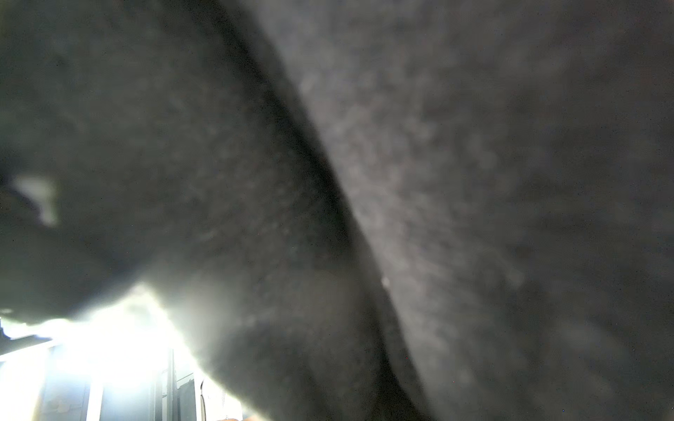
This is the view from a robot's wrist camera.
The depth of the spot at pixel column 378, row 364 is 0.068 meters.
The spot at pixel column 376, row 354 appears at a camera distance of 0.067 meters.
The segment joining the spot at pixel column 315, row 382 and the spot at pixel column 378, row 364 has a length of 0.018 meters.
The distance from the camera to the spot at pixel column 301, row 396 is 0.064 meters.
Measured point to point, the spot at pixel column 309, row 366 and the spot at pixel column 301, row 396 are 0.010 meters apart.
The image puts the spot at pixel column 309, row 366 at a depth of 0.061 meters.
The camera is separated from the spot at pixel column 315, row 382 by 0.063 meters.
